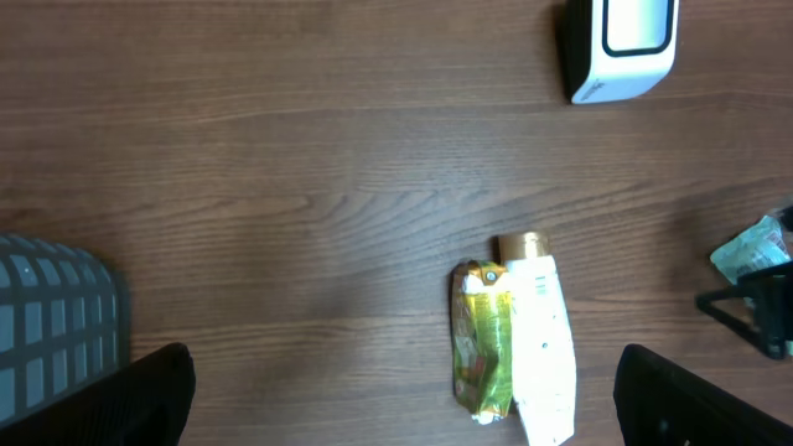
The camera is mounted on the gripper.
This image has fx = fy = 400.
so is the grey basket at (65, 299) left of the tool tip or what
Yes
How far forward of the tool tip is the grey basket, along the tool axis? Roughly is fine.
16 cm
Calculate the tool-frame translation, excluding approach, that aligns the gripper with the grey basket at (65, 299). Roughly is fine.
Left: 24 cm, then down: 10 cm
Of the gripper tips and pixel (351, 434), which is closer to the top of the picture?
The gripper tips
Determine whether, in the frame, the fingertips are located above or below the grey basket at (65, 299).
Below
